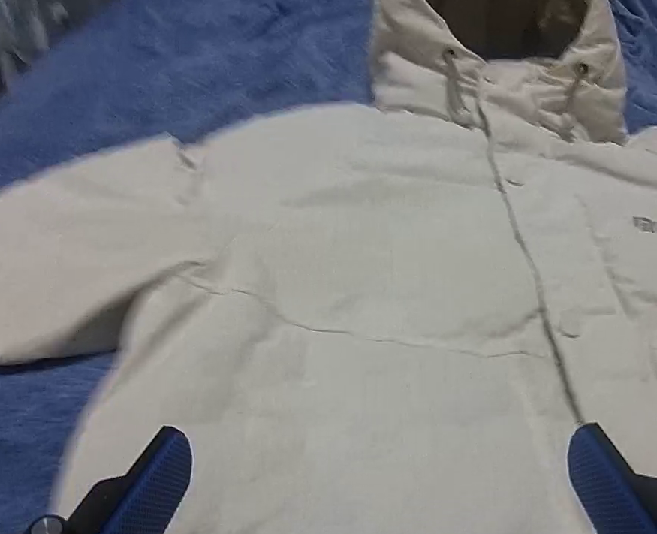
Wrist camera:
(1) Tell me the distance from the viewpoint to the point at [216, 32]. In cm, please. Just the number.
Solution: 65.3
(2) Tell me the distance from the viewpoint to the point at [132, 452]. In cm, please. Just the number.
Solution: 17.5
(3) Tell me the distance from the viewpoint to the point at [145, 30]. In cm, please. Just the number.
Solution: 68.6
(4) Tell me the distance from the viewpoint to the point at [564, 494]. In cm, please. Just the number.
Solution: 15.8
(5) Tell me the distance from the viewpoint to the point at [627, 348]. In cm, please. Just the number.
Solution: 22.3
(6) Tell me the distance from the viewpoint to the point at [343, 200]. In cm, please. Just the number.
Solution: 32.6
